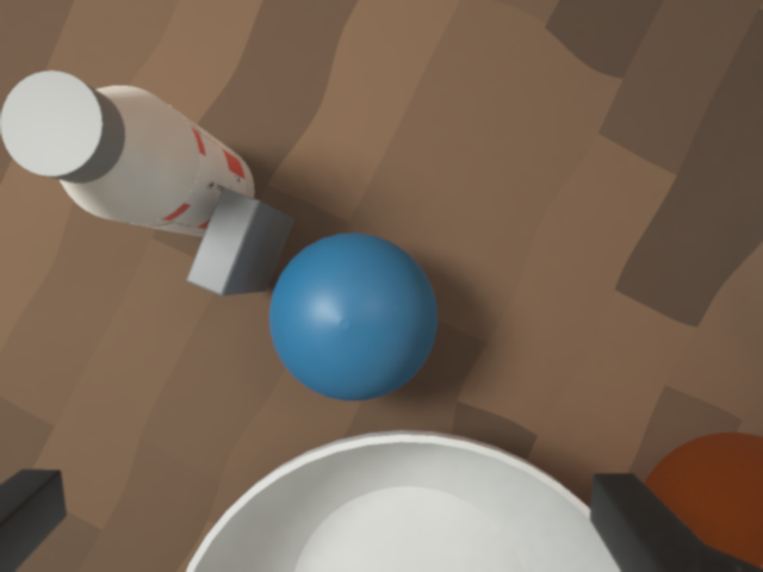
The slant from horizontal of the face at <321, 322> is 12°.
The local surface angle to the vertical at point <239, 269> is 1°.
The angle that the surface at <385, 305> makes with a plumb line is 64°.
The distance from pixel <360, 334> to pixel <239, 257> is 5.7 centimeters.
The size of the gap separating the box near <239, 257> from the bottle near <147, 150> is 0.8 centimeters.
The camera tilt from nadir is 3°.
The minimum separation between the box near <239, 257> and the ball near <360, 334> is 1.2 centimeters.
